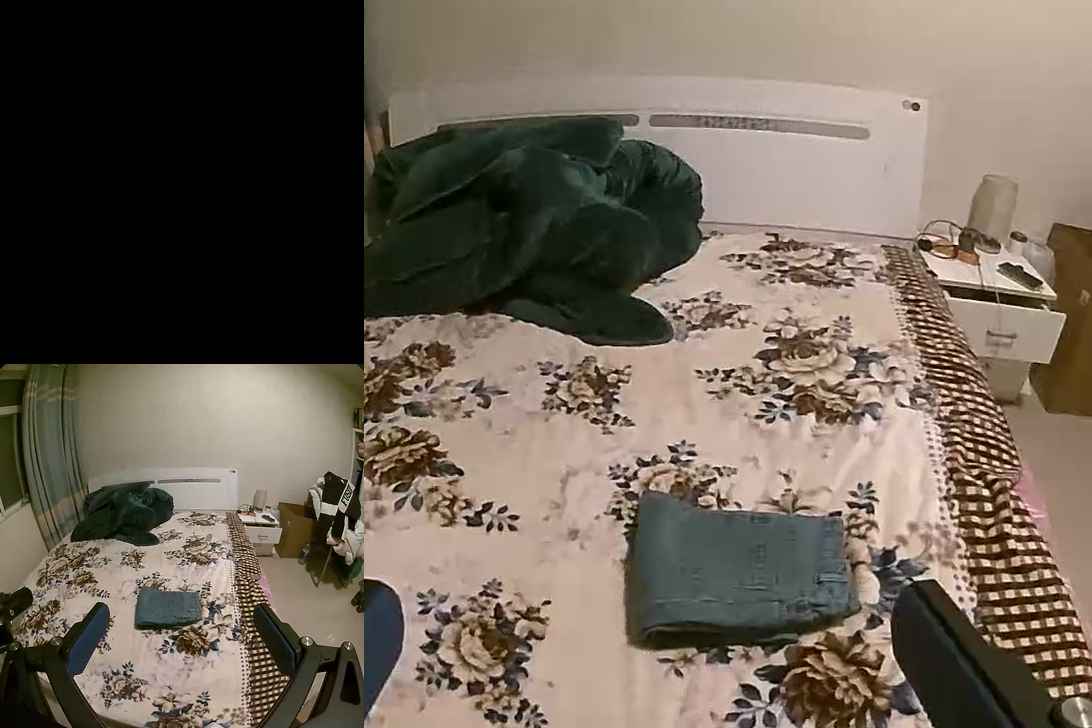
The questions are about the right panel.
**Question:** Tell me how far it is between the floral bedspread at <541, 429> and point <1070, 91>.
A. 56 cm
B. 29 cm
C. 212 cm
D. 109 cm
**Answer:** C.

**Question:** How far does the camera sit from point <575, 498>?
A. 11 cm
B. 45 cm
C. 22 cm
D. 92 cm
**Answer:** D.

**Question:** how far behind point <1041, 623>, depth-wise, is point <547, 417>?
A. 7 cm
B. 31 cm
C. 14 cm
**Answer:** B.

**Question:** the floral bedspread at <541, 429> further than 200 cm from cam
A. No
B. Yes
**Answer:** A.

**Question:** In this picture, how far from the camera is point <798, 337>?
A. 137 cm
B. 285 cm
**Answer:** A.

**Question:** What's the depth of point <777, 68> in this frame?
A. 181 cm
B. 123 cm
**Answer:** A.

